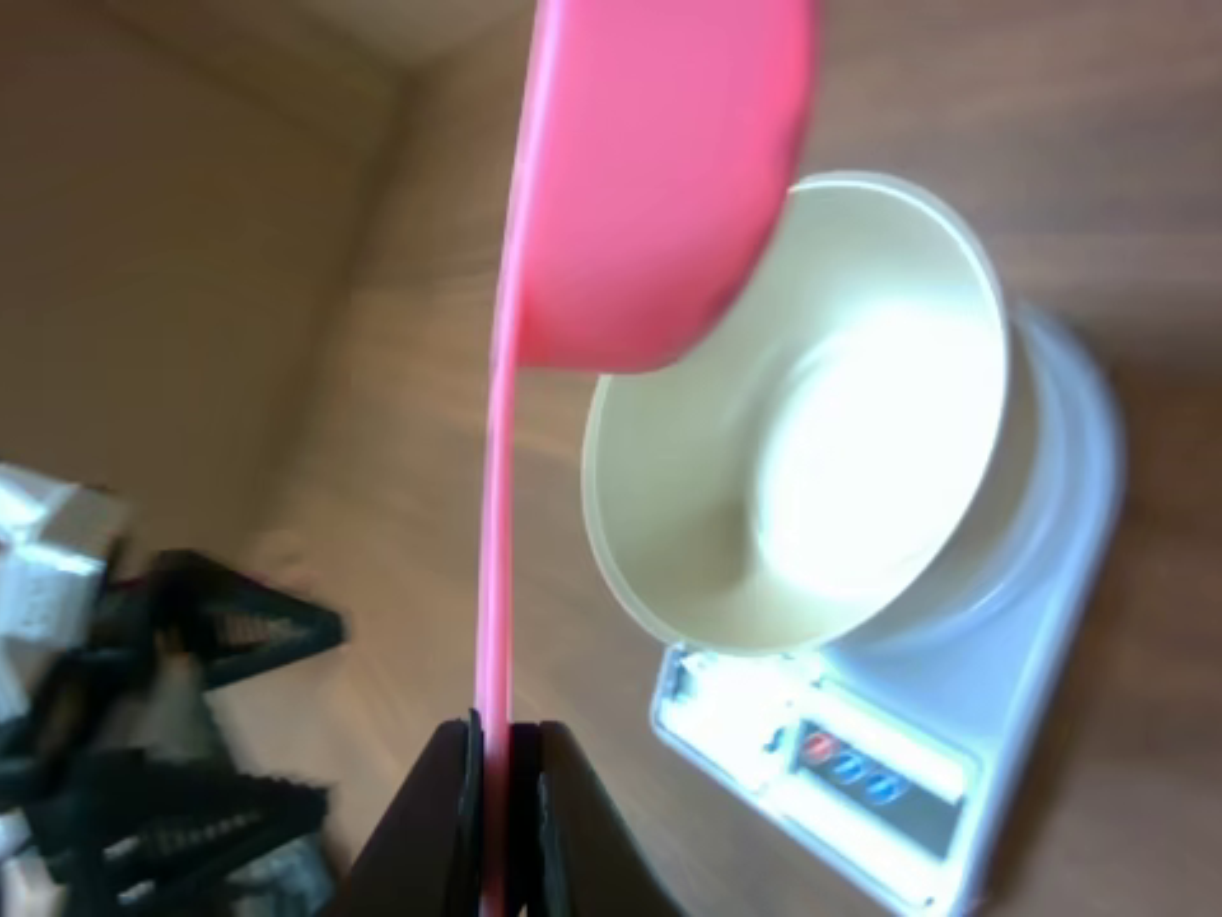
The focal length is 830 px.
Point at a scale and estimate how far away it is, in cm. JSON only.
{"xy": [866, 737], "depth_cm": 30.4}
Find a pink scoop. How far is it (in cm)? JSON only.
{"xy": [663, 118], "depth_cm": 11.0}
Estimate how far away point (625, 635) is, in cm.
44.6
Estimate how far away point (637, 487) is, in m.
0.349
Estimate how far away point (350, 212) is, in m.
0.979
